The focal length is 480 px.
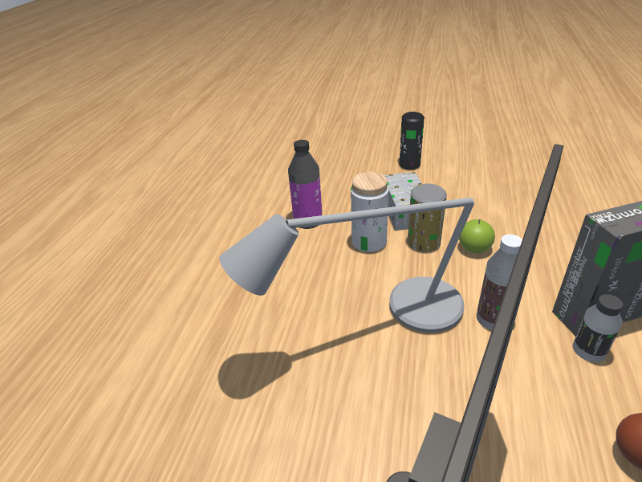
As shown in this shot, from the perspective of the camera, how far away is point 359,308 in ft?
2.729

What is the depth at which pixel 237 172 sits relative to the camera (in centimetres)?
123.4

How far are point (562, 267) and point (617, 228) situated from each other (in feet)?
0.821

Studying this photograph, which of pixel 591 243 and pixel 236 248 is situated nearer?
pixel 236 248

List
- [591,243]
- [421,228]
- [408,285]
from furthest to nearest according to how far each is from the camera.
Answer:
[421,228] → [408,285] → [591,243]

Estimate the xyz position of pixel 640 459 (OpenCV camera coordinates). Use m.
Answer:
(0.376, 0.256, 0.562)

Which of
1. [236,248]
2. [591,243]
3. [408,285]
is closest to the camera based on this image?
[236,248]

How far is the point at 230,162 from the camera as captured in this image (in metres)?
1.278

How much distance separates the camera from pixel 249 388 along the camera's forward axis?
715mm

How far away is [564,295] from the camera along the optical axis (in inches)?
29.92

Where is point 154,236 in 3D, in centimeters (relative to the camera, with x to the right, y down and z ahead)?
(-36.0, -1.0, 103.2)

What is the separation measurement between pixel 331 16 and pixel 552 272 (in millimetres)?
2038

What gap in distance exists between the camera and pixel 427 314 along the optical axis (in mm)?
787

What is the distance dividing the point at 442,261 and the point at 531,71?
1.235 metres

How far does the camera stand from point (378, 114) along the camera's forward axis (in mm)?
1470

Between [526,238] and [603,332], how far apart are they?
0.460 m

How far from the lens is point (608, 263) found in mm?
664

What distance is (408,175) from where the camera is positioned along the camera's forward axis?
105.4 cm

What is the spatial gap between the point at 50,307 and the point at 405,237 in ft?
2.269

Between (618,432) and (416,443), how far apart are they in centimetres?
24.7

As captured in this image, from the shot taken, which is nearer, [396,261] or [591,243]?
[591,243]

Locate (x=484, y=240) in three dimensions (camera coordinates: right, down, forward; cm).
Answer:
(30.5, -0.1, 89.0)

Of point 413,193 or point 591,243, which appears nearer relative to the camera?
point 591,243
